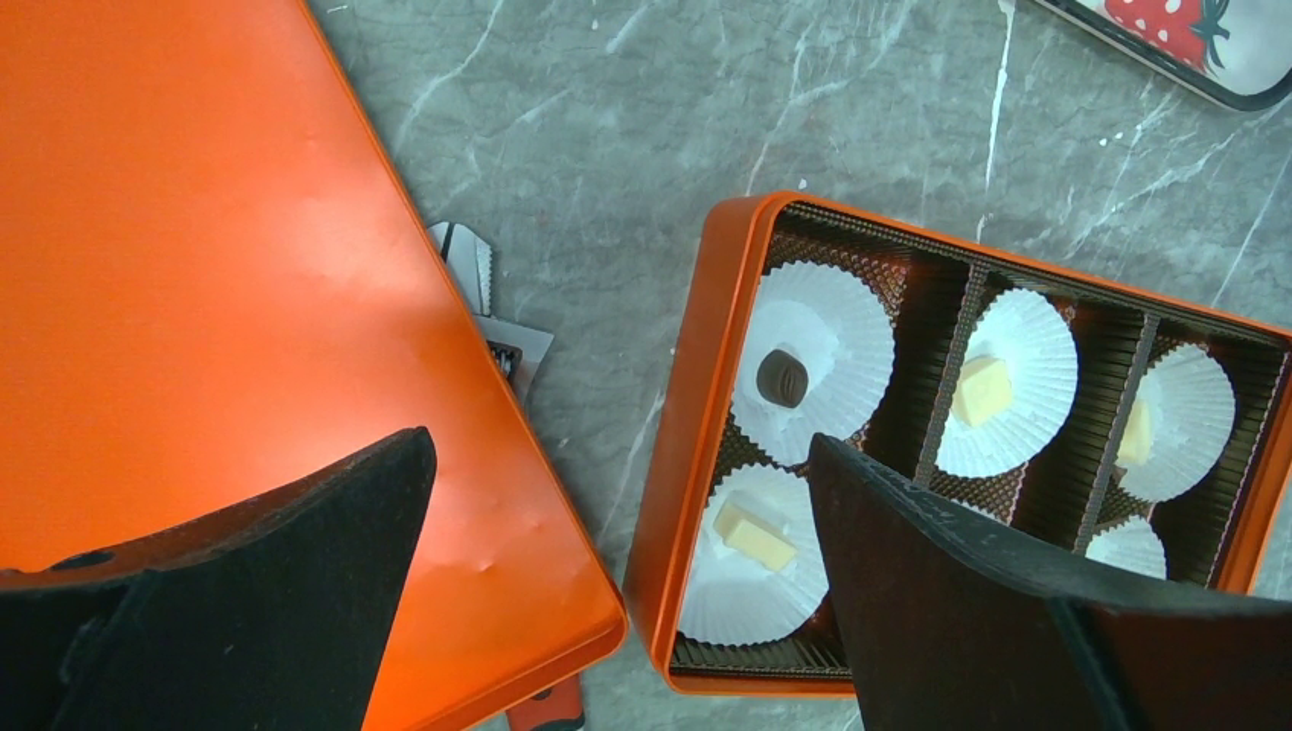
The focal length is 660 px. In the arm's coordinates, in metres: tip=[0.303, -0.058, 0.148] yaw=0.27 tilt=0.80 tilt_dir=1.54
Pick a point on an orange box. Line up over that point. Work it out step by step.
Orange box: at (934, 274)
Spot straight below the gripper: (536, 369)
Offset right in the picture ≈ 0.172 m
Offset up in the picture ≈ 0.042 m
Picture right, in the arm's axes = (cos(yaw), sin(yaw)) = (cos(0.27), sin(0.27)) = (0.964, 0.267)
Picture up, in the arm's axes = (-sin(yaw), cos(yaw)) = (-0.267, 0.964)
Move = offset right * picture right + offset up * picture up = 0.172 * (0.964, 0.267) + 0.042 * (-0.267, 0.964) = (0.155, 0.086) m
Goal = tip + move = (0.303, -0.058) + (0.155, 0.086) = (0.458, 0.028) m
Distance to move = sqrt(0.155^2 + 0.086^2) = 0.177 m
Lined up before the move (within 0.02 m)? 0.177 >= 0.02, so no
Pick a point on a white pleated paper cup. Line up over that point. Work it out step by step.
White pleated paper cup: at (751, 602)
Spot straight below the gripper: (536, 369)
Offset right in the picture ≈ 0.095 m
Offset up in the picture ≈ -0.108 m
Picture right, in the arm's axes = (cos(yaw), sin(yaw)) = (cos(0.27), sin(0.27)) = (0.964, 0.267)
Picture up, in the arm's axes = (-sin(yaw), cos(yaw)) = (-0.267, 0.964)
Move = offset right * picture right + offset up * picture up = 0.095 * (0.964, 0.267) + (-0.108) * (-0.267, 0.964) = (0.120, -0.079) m
Goal = tip + move = (0.303, -0.058) + (0.120, -0.079) = (0.423, -0.137) m
Distance to move = sqrt(0.120^2 + (-0.079)^2) = 0.144 m
Lined up before the move (within 0.02 m)? 0.144 >= 0.02, so no
